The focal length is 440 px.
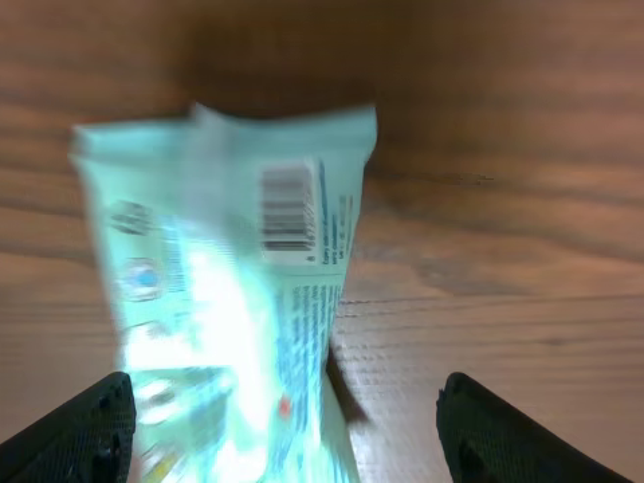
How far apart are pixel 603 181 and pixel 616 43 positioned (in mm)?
41

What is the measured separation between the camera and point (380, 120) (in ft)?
0.448

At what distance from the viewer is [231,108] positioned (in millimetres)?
133

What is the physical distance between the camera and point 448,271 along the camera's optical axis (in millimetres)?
148

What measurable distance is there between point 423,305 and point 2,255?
14.3 cm

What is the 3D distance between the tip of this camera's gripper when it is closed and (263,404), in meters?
0.038

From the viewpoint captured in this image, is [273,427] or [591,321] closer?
[273,427]

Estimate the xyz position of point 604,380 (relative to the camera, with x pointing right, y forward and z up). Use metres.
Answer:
(0.098, 0.160, -0.049)

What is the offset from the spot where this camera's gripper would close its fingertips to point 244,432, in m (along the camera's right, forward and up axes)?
(-0.014, 0.036, -0.024)

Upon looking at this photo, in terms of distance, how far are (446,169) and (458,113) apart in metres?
0.017

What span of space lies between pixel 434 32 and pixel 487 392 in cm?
10.2

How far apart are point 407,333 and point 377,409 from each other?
0.031 metres

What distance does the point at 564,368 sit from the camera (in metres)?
0.158

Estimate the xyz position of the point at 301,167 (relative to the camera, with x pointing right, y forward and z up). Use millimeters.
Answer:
(-6, 121, 21)

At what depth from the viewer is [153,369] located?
130 millimetres

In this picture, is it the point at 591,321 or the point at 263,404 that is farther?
the point at 591,321

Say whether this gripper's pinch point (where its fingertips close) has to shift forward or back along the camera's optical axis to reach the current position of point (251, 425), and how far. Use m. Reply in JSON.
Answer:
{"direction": "forward", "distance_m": 0.035}

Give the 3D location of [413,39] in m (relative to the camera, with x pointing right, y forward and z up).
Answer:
(0.027, 0.132, 0.060)

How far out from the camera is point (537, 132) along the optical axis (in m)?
0.141

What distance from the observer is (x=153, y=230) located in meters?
0.123

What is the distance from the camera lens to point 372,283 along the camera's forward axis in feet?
0.484

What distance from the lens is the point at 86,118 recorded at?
0.427 feet

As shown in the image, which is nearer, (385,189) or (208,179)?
(208,179)

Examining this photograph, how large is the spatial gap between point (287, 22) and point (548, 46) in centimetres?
7.8

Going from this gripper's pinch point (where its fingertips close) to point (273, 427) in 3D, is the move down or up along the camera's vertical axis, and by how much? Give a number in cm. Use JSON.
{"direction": "down", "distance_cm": 2.2}
